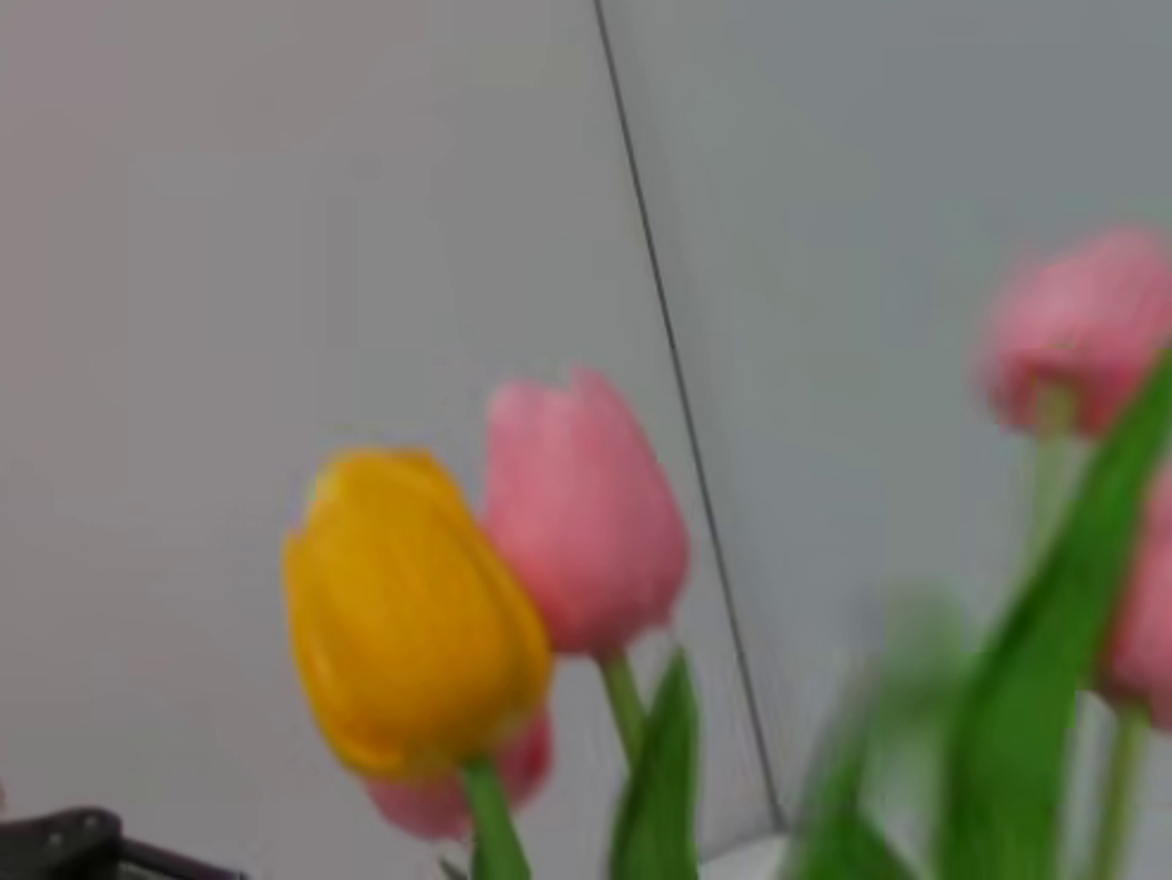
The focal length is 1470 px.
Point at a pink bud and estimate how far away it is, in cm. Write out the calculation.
Location: (584, 518)
Edge pixels: (516, 383), (640, 631)
Apparent size = √((640 − 516)² + (631 − 383)²) = 277 px
Actual size ≈ 4.3 cm
Distance = focal length × actual size / apparent size = 1470 × 4.3 / 277 = 22.8 cm
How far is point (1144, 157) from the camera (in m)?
0.500
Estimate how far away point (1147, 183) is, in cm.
50.1
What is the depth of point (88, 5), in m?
0.646
